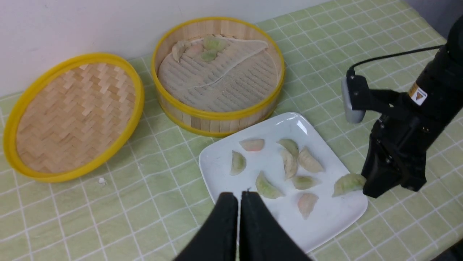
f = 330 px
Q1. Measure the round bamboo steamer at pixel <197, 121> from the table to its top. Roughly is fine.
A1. 7 centimeters

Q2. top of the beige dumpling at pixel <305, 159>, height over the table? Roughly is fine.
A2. 2 centimeters

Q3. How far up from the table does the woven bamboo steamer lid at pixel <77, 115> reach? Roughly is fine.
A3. 8 centimeters

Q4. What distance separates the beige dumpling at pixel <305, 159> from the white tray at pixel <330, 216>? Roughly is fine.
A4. 11 centimeters

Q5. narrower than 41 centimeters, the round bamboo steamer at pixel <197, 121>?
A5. Yep

